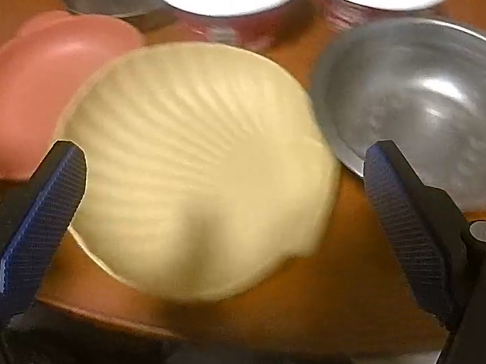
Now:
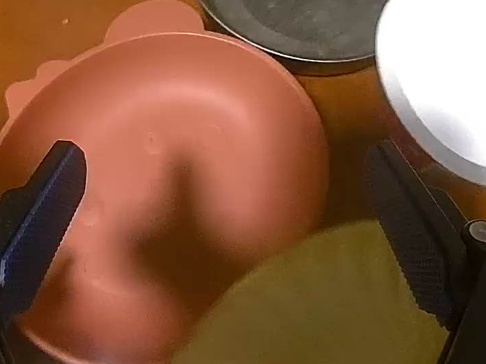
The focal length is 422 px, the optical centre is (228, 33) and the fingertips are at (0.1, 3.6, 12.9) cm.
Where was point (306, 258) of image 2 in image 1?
[134, 63]
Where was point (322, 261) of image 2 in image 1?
[152, 64]
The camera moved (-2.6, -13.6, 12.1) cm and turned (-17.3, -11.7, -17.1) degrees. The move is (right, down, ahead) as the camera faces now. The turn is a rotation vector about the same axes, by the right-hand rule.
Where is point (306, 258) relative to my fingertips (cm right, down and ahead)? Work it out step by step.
Match in image 1: (134, 63)
Lens distortion: too large to triangulate
Depth ≈ 11.8 cm
Right of the camera ≈ 2.5 cm
Down from the camera ≈ 7.1 cm
From the fingertips = (right, down, depth) - fingertips = (2.5, 7.1, 11.8) - (0.1, 3.6, 12.9) = (2.4, 3.5, -1.1) cm
Between the fingers? no
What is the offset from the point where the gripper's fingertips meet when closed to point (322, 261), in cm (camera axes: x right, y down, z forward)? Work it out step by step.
Match in image 1: (152, 64)
Lens distortion: too large to triangulate
Depth ≈ 11.7 cm
Right of the camera ≈ 3.0 cm
Down from the camera ≈ 7.2 cm
From the fingertips = (right, down, depth) - fingertips = (3.0, 7.2, 11.7) - (0.1, 3.6, 12.9) = (2.9, 3.6, -1.2) cm
Between the fingers? no
